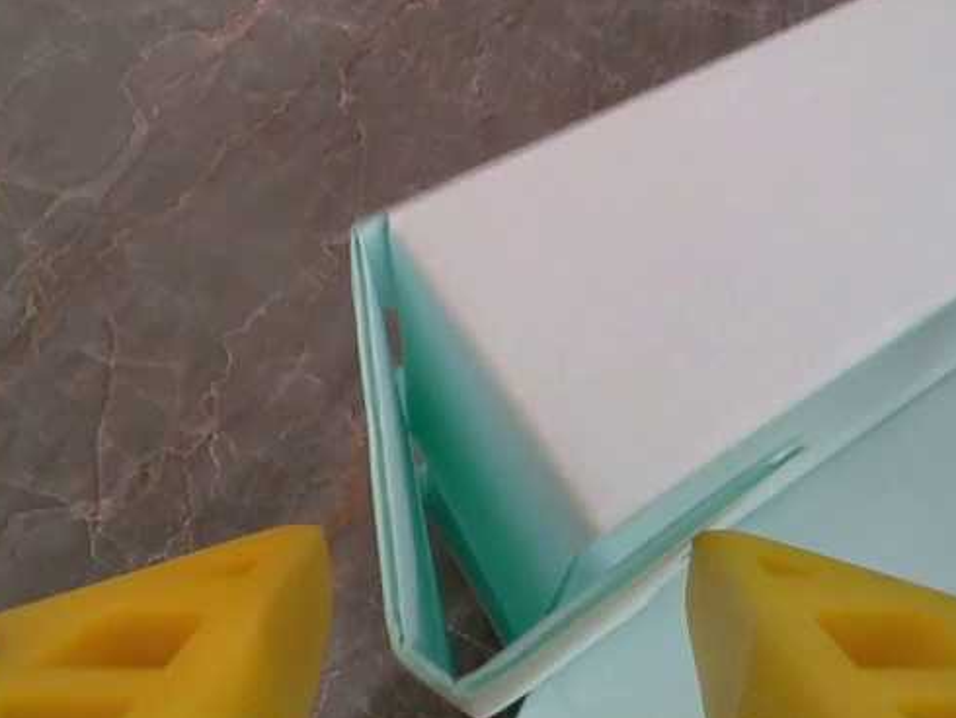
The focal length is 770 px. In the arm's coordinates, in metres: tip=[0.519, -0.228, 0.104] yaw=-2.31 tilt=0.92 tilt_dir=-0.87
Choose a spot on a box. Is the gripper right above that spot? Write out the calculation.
Box: at (722, 297)
Spot straight below the gripper: (507, 560)
Error right in the image ≈ 0.016 m
Error up in the image ≈ 0.021 m
Image right, in the arm's axes = (cos(yaw), sin(yaw)) = (cos(-2.31), sin(-2.31)) = (-0.674, -0.739)
Image up, in the arm's axes = (-sin(yaw), cos(yaw)) = (0.739, -0.674)
Move = error right · image right + error up · image up = 0.016 · (-0.674, -0.739) + 0.021 · (0.739, -0.674) = (0.005, -0.026) m
Target = tip + move = (0.519, -0.228) + (0.005, -0.026) = (0.524, -0.254) m
Distance to move = √(0.005² + (-0.026)²) = 0.026 m
Lined up (within 0.02 m)? 0.026 ≥ 0.02, so no
